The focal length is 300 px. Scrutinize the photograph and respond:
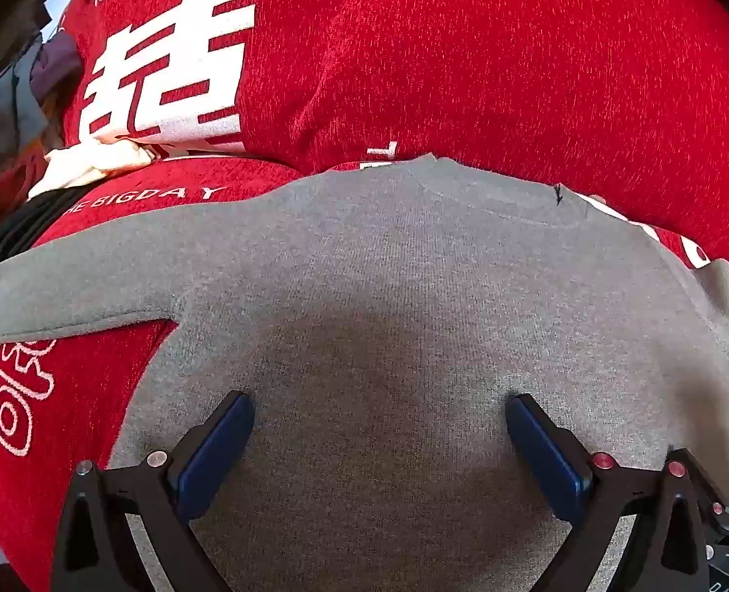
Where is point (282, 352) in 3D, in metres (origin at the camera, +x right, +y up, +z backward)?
(-0.035, -0.024, -0.126)

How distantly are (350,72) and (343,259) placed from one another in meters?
0.187

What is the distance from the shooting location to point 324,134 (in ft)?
0.895

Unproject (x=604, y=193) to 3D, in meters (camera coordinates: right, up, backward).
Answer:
(0.244, 0.108, -0.226)

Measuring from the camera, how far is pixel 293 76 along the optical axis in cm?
22.5

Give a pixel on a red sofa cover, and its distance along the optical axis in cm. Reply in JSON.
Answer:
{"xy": [499, 70], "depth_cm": 18.0}

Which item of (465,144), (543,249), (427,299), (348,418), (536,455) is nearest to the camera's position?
(536,455)

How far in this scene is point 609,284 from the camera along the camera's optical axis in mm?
156

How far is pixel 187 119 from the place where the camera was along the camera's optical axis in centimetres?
26.2

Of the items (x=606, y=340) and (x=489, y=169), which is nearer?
(x=606, y=340)

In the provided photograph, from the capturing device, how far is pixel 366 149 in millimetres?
272

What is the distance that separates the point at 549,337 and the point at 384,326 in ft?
0.274

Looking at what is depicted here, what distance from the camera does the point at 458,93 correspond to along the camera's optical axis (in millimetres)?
208

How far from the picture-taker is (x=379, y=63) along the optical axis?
0.205 metres

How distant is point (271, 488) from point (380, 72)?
0.960ft

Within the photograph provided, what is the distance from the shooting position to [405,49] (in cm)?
19.0

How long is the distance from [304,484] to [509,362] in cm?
9.9
